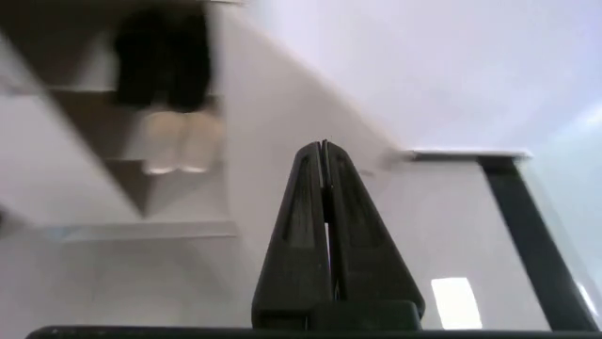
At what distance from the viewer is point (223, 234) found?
3.103 feet

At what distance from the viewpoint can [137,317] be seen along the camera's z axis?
0.828 m

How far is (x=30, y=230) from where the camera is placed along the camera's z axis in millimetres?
884

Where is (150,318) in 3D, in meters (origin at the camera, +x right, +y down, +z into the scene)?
(-0.406, 0.408, 0.828)

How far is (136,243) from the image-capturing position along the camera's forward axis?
2.976ft

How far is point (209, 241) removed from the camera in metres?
0.938

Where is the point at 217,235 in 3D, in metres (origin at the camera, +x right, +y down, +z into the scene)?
(-0.251, 0.207, 0.943)

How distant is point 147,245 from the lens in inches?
35.73

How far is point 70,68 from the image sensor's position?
1.818 feet

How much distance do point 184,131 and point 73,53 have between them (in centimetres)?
25.1

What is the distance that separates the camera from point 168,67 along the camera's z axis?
54.6 cm

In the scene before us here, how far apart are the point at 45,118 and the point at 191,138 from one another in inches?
11.05

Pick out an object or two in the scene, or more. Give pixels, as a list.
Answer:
- open door [281, 122]
